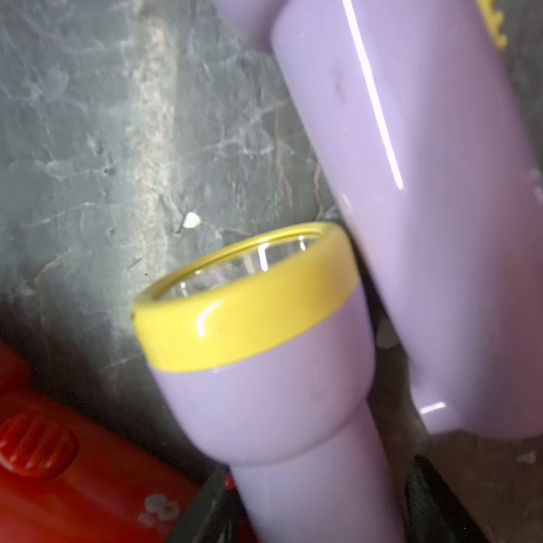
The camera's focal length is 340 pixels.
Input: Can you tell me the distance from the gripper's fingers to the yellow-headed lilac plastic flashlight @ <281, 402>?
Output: About 0.050 metres from the yellow-headed lilac plastic flashlight @ <281, 402>.
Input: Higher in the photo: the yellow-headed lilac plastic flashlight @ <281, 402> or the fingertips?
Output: In the photo, the yellow-headed lilac plastic flashlight @ <281, 402> appears higher than the fingertips.
